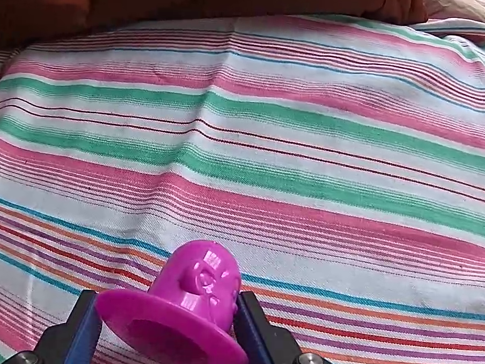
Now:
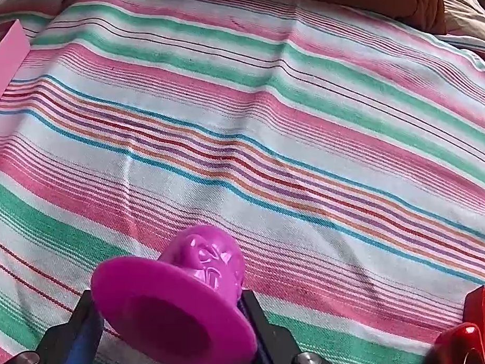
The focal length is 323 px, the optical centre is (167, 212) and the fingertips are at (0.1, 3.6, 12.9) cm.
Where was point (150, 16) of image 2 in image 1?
[70, 82]
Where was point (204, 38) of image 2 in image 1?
[118, 103]
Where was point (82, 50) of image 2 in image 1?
out of view
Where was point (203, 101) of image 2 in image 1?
[105, 196]
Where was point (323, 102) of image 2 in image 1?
[247, 169]
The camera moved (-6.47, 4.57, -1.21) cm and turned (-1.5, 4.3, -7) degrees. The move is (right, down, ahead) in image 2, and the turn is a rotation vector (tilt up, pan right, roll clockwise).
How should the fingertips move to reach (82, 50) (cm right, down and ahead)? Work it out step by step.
Match in image 1: out of view, so can't triangulate
Depth by eye ≈ 20.1 cm
Right of the camera ≈ -6.0 cm
Down from the camera ≈ -11.3 cm
From the fingertips = (right, down, depth) - fingertips = (-6.0, -11.3, 20.1) - (0.1, 3.6, 12.9) = (-6.1, -14.9, 7.2) cm
Between the fingers? no
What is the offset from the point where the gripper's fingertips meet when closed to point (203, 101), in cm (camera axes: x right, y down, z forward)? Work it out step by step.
Match in image 1: (105, 196)
Lens distortion: small
With the camera's turn undone = (105, 196) rotated by (1.5, -4.3, 7) degrees = (82, 178)
Disparity in x = 82 - 203 = -121 px
Pixels from centre = 82 - 167 = -85 px
Depth = (focal length · move right - pixels from centre · move ahead) / disparity = (323 · (-6.47) - (-85) · (-1.21)) / (-121) = (-2089.81 - 102.85) / (-121) = -2192.66 / (-121) = 18.1 cm
Right of the camera ≈ 2.1 cm
Down from the camera ≈ -6.5 cm
From the fingertips = (right, down, depth) - fingertips = (2.1, -6.5, 18.1) - (0.1, 3.6, 12.9) = (2.0, -10.1, 5.2) cm
Between the fingers? no
